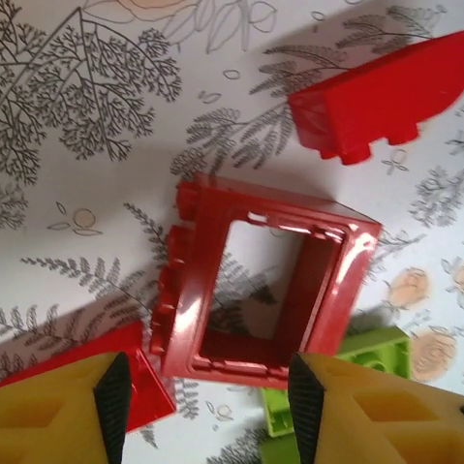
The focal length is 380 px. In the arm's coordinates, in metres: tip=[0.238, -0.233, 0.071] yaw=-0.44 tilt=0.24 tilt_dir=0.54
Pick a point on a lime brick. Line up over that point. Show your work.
Lime brick: pixel (374, 353)
Spot straight below the gripper: (197, 318)
Gap right in the picture ≈ 0.078 m
Gap up in the picture ≈ -0.034 m
Picture right, in the arm's axes = (cos(yaw), sin(yaw)) = (cos(-0.44), sin(-0.44)) = (0.905, -0.426)
Picture up, in the arm's axes = (-sin(yaw), cos(yaw)) = (0.426, 0.905)
Move = gap right × picture right + gap up × picture up = 0.078 × (0.905, -0.426) + (-0.034) × (0.426, 0.905) = (0.056, -0.064) m
Target = tip + move = (0.238, -0.233) + (0.056, -0.064) = (0.294, -0.297) m
Distance to move = √(0.056² + (-0.064)²) = 0.085 m
Lined up before moving (within 0.02 m)? 0.085 ≥ 0.02, so no
